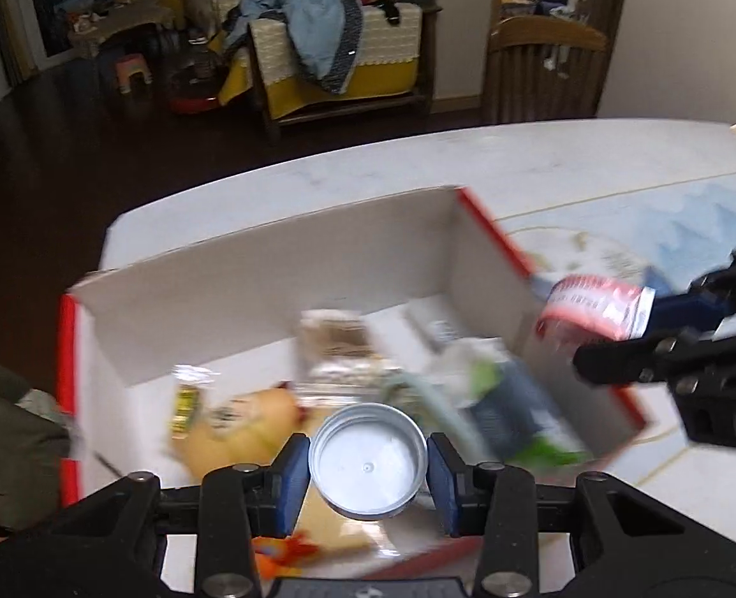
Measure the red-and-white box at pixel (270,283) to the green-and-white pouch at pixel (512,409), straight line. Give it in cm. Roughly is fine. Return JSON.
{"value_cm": 18}
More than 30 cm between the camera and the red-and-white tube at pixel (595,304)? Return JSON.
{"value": false}
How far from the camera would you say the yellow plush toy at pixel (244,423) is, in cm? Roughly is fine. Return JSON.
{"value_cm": 24}
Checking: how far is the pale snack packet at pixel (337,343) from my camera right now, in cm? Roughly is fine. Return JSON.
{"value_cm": 32}
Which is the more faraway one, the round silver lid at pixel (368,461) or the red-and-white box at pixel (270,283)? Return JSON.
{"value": "red-and-white box"}
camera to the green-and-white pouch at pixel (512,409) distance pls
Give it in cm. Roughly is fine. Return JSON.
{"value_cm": 25}
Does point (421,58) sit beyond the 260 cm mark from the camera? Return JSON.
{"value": false}
